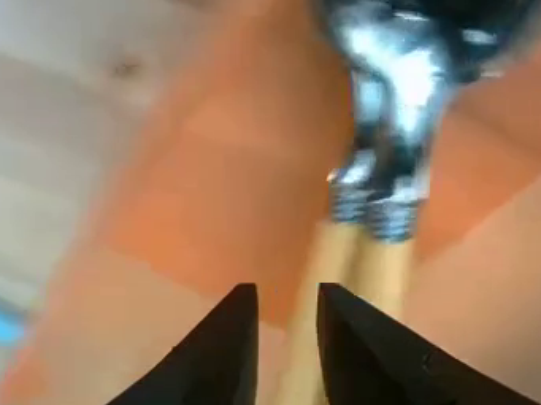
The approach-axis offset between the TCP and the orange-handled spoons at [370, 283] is 2.1 cm.
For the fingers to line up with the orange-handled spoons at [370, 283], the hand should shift 2.0 cm to the right.
